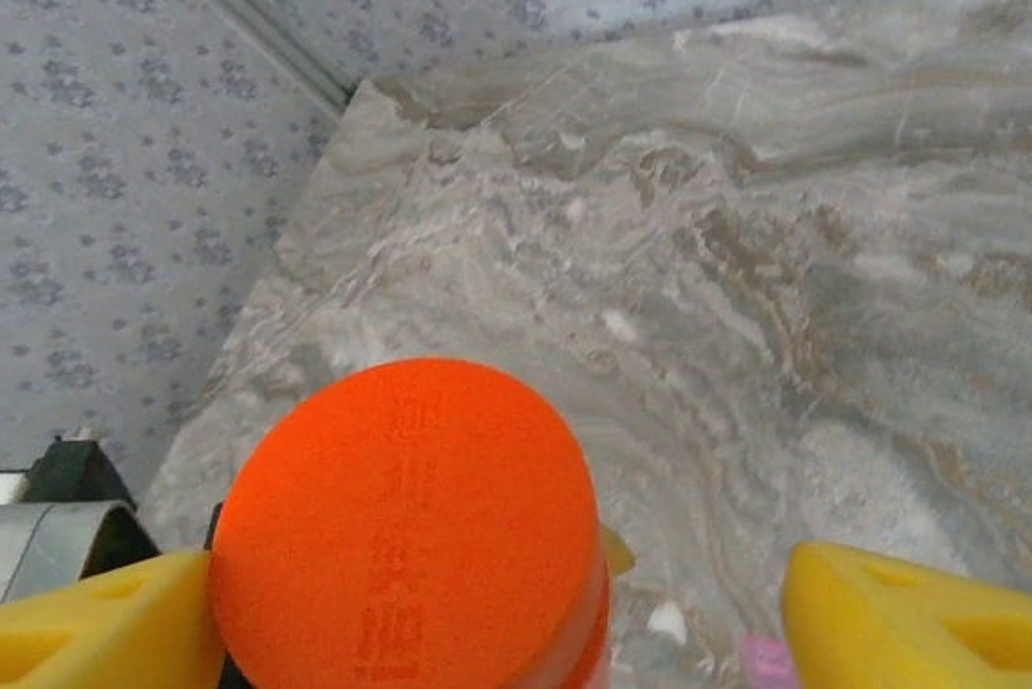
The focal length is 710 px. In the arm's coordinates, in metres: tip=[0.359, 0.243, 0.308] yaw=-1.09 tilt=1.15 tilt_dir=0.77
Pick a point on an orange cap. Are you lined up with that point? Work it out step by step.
Orange cap: at (409, 590)
Spot straight below the gripper: (505, 582)
Error right in the picture ≈ -0.003 m
Error up in the picture ≈ -0.004 m
Picture right, in the arm's axes = (cos(yaw), sin(yaw)) = (cos(-1.09), sin(-1.09)) = (0.462, -0.887)
Picture up, in the arm's axes = (-sin(yaw), cos(yaw)) = (0.887, 0.462)
Move = error right × picture right + error up × picture up = -0.003 × (0.462, -0.887) + (-0.004) × (0.887, 0.462) = (-0.005, 0.001) m
New position = tip + move = (0.359, 0.243) + (-0.005, 0.001) = (0.354, 0.244) m
Distance to move = √((-0.005)² + 0.001²) = 0.005 m
Lined up (within 0.02 m)? 0.005 < 0.02, so yes
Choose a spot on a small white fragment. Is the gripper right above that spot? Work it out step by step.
Small white fragment: at (666, 621)
Spot straight below the gripper: (505, 582)
Error right in the picture ≈ -0.086 m (measured parallel to the ground, though from here the point appears right of the landing spot)
Error up in the picture ≈ 0.057 m (measured parallel to the ground, though from here the point appears below the landing spot)
Picture right, in the arm's axes = (cos(yaw), sin(yaw)) = (cos(-1.09), sin(-1.09)) = (0.462, -0.887)
Picture up, in the arm's axes = (-sin(yaw), cos(yaw)) = (0.887, 0.462)
Move = error right × picture right + error up × picture up = -0.086 × (0.462, -0.887) + 0.057 × (0.887, 0.462) = (0.011, 0.103) m
New position = tip + move = (0.359, 0.243) + (0.011, 0.103) = (0.370, 0.346) m
Distance to move = √(0.011² + 0.103²) = 0.104 m
Lined up (within 0.02 m)? 0.104 ≥ 0.02, so no
